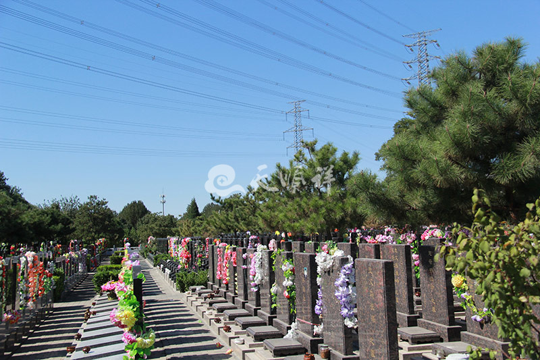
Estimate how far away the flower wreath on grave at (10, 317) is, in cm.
833.6
